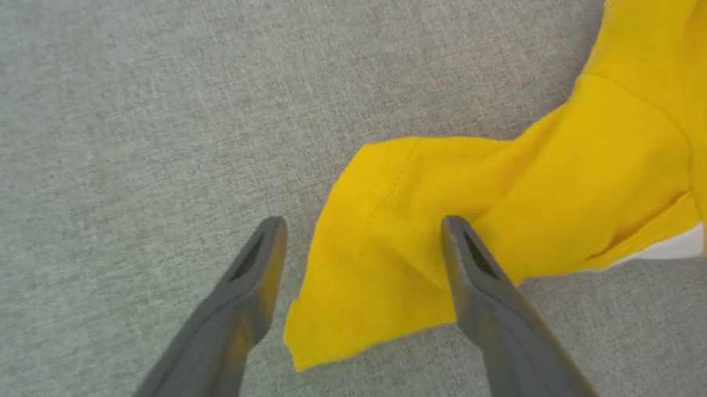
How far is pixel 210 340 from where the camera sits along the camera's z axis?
0.068 m

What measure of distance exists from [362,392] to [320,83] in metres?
0.100

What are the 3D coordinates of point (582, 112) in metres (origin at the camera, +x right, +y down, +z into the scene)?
(0.064, -0.024, 0.102)

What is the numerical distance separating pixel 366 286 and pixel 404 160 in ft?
0.123

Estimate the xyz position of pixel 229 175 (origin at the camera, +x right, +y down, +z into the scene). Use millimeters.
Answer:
(-39, -7, 124)

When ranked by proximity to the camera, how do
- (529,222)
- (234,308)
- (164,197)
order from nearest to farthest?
(234,308) → (529,222) → (164,197)

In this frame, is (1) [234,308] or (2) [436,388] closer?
(1) [234,308]

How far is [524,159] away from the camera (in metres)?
0.105

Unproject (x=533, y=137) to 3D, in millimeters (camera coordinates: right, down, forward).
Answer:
(52, -17, 106)

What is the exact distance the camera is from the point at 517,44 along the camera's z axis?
14.0 centimetres

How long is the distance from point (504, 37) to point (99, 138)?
14.6 centimetres

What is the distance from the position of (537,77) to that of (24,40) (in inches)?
7.33

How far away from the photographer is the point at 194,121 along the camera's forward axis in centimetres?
12.7

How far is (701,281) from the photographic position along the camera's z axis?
13.2 centimetres

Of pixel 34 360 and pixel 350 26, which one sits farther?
pixel 350 26

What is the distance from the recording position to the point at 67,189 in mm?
122

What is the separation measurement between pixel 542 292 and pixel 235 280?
0.098m

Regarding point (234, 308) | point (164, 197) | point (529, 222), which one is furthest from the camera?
point (164, 197)

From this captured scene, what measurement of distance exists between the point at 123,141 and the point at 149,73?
1.01 inches

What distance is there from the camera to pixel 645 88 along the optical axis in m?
0.099

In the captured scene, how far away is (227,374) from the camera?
6.9 centimetres

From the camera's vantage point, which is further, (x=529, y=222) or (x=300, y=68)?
(x=300, y=68)

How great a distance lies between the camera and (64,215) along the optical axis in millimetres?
120
